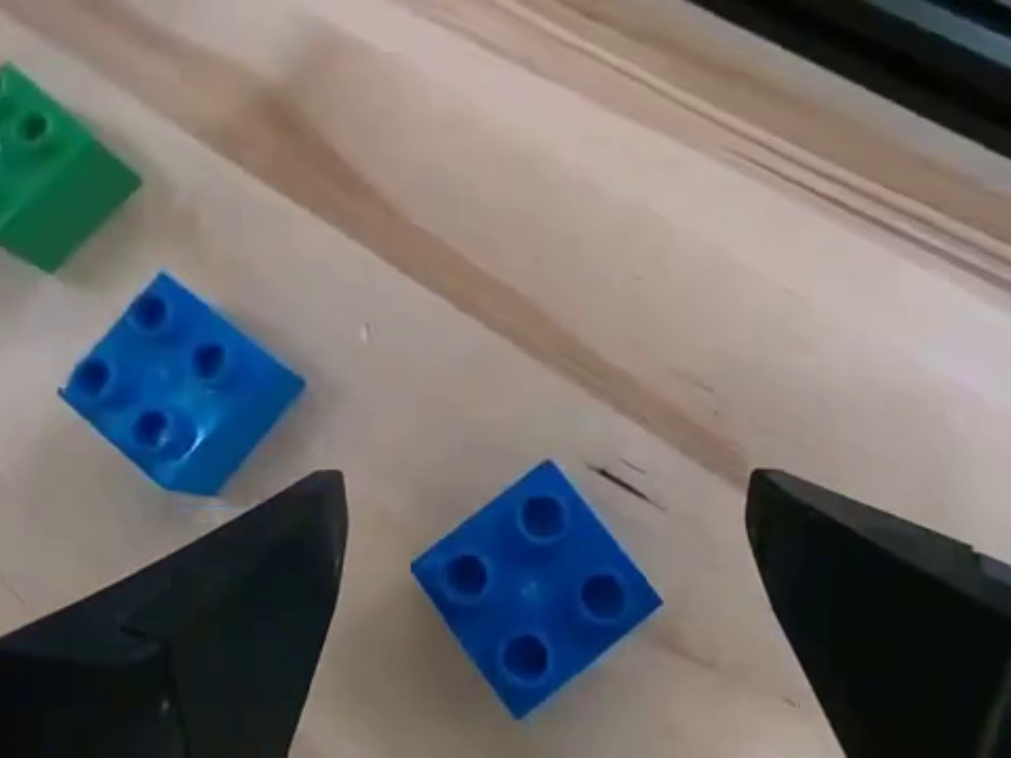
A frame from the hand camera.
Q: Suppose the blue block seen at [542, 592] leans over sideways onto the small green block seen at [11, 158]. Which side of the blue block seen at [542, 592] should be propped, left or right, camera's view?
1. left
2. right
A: 1.
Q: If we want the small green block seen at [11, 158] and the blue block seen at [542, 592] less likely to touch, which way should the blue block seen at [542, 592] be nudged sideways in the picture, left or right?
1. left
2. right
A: 2.
